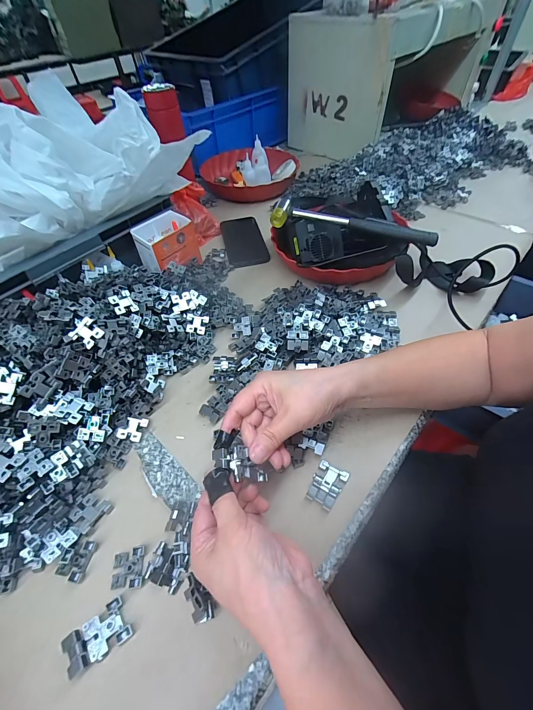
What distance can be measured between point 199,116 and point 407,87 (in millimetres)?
587

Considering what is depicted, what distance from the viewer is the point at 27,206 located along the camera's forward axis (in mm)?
394

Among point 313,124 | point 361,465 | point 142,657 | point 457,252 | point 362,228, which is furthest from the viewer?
point 313,124

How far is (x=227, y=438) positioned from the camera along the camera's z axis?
10.80 inches

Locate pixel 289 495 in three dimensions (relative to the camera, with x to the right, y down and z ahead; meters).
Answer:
(0.024, 0.149, 0.319)

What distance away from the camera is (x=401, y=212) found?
2.200ft

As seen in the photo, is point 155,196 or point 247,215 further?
point 247,215

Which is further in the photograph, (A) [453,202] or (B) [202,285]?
(A) [453,202]

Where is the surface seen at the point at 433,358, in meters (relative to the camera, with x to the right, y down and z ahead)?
(0.177, 0.004, 0.317)

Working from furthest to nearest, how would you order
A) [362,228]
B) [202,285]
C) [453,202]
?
[453,202], [202,285], [362,228]

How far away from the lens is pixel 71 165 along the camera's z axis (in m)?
0.457

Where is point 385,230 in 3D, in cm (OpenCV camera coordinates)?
(18.1, -19.0, 45.8)

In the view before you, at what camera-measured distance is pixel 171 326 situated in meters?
0.434

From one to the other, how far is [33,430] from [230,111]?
35.69 inches

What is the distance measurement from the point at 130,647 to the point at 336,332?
1.275ft

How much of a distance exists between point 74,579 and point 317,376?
0.291m

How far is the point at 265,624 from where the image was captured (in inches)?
7.13

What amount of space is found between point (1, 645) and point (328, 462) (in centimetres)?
32.7

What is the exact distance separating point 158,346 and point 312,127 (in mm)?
856

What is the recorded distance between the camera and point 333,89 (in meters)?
0.795

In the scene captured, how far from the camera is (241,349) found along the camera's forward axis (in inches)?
16.98

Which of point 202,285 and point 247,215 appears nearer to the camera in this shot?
point 202,285

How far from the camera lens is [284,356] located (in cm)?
41.5
